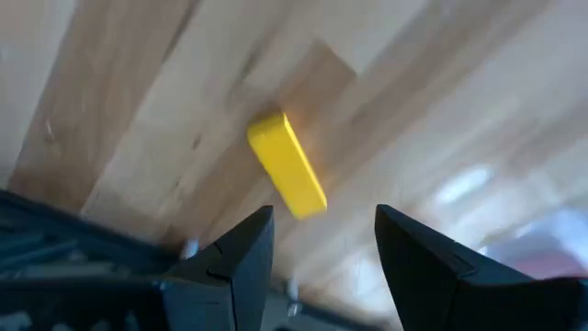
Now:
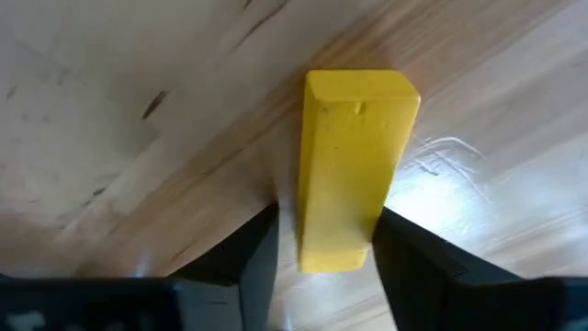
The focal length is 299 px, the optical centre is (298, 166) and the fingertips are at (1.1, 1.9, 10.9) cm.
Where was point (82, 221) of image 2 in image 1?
[169, 201]
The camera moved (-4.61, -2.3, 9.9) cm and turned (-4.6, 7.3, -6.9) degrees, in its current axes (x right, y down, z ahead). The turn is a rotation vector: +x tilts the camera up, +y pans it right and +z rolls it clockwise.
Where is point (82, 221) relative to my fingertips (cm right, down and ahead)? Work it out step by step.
Match in image 1: (169, 201)
Lens distortion: small
Corrected for the turn = (169, 201) rotated by (4.6, -7.3, 6.9) degrees = (120, 159)
Shift in y = 159 − 221 = -62 px
Pixels from centre = 159 − 166 = -7 px
Depth = (focal length × move down − pixels from centre × move ahead) ÷ shift = (299 × (-2.3) − (-7) × 9.9) ÷ (-62) = (-687.7 − (-69.3)) ÷ (-62) = -618.4 ÷ (-62) = 10.0 cm
Right of the camera = (x − centre x) × depth ÷ focal length = (82 − 298) × 10.0 ÷ 299 = -7.2 cm
Down from the camera = (y − centre y) × depth ÷ focal length = (221 − 166) × 10.0 ÷ 299 = 1.8 cm
From the fingertips = (right, down, depth) − fingertips = (-7.2, 1.8, 10.0) − (1.1, 1.9, 10.9) = (-8.3, -0.1, -0.9) cm
Would closing now pinch that exact spot? no
